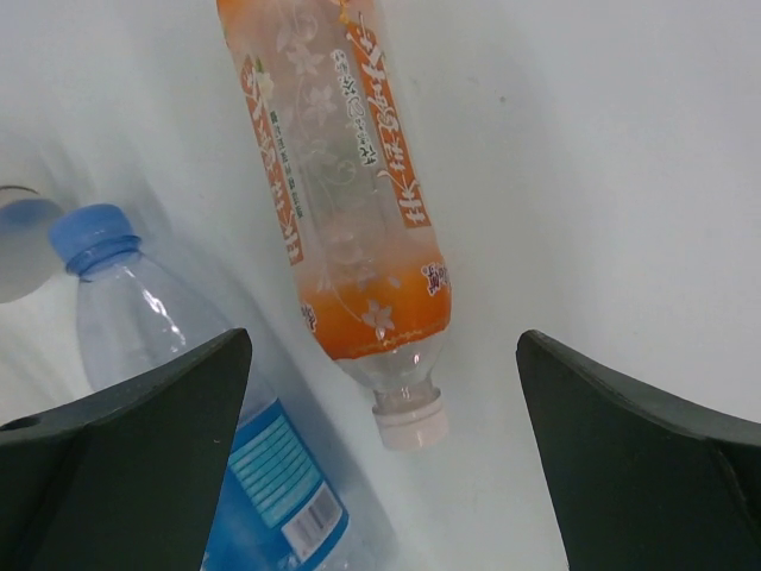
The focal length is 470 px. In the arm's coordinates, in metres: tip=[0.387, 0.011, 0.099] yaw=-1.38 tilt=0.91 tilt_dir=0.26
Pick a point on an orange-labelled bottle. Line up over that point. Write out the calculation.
Orange-labelled bottle: at (345, 202)
Going straight down, the gripper lands at: (388, 335)
Gap right in the picture ≈ -0.015 m
Gap up in the picture ≈ 0.049 m
Picture right, in the arm's axes = (cos(yaw), sin(yaw)) = (cos(-1.38), sin(-1.38)) = (0.190, -0.982)
Picture up, in the arm's axes = (-sin(yaw), cos(yaw)) = (0.982, 0.190)
Move = gap right × picture right + gap up × picture up = -0.015 × (0.190, -0.982) + 0.049 × (0.982, 0.190) = (0.045, 0.024) m
Target = tip + move = (0.387, 0.011) + (0.045, 0.024) = (0.432, 0.035) m
Length of the move = √(0.045² + 0.024²) = 0.051 m
Lined up before the move (within 0.02 m)? 0.051 ≥ 0.02, so no
